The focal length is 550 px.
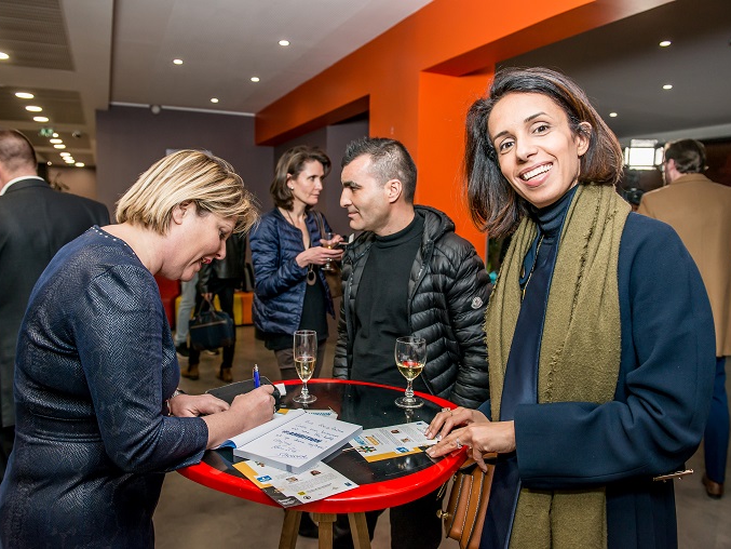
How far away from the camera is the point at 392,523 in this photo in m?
2.03

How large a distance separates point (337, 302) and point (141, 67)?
368cm

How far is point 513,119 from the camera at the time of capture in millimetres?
1223

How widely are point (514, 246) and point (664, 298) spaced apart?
0.44 m

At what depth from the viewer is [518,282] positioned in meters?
1.34

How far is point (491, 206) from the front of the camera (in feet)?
4.84

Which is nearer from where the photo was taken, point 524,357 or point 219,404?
point 524,357

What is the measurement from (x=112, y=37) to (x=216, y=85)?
2.20 meters

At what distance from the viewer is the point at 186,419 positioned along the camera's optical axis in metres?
1.23

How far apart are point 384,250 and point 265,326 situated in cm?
113

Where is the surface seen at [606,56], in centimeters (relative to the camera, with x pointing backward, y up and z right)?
(-633, 247, 274)

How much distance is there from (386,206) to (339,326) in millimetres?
568

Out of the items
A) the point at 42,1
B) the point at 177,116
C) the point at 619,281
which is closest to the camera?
the point at 619,281

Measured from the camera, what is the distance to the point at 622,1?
122 inches

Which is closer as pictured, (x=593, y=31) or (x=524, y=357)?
(x=524, y=357)

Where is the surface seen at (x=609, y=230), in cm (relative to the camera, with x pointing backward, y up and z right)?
(-109, 9, 48)

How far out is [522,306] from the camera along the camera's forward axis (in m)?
1.29

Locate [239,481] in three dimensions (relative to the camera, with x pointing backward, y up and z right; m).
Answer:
(-1.16, -0.43, -0.27)

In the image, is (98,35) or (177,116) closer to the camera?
(98,35)

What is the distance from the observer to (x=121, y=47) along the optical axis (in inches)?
228

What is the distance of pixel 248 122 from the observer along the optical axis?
31.8ft

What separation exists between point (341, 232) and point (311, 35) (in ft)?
9.55

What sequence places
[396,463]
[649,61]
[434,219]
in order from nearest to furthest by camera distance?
[396,463]
[434,219]
[649,61]
